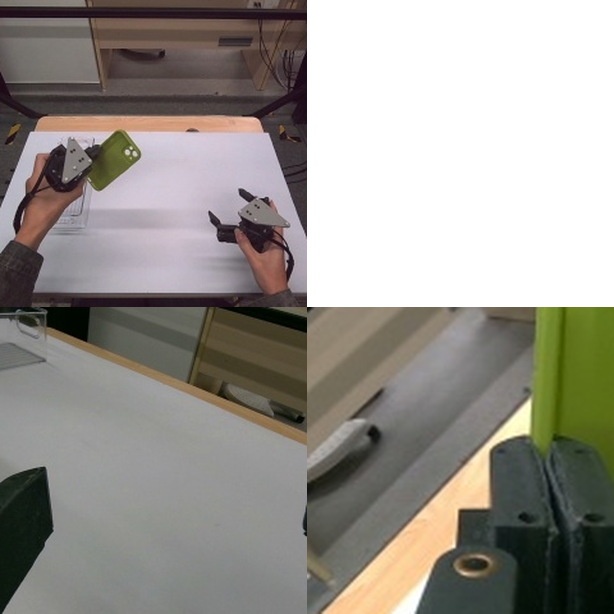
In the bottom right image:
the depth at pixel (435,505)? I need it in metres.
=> 0.519 metres
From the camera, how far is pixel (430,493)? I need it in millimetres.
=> 1595 millimetres
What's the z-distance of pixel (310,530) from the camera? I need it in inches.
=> 71.8 inches
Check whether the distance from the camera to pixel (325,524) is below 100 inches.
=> yep
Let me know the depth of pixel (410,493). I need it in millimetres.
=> 1647 millimetres
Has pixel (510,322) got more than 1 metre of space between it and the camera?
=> yep
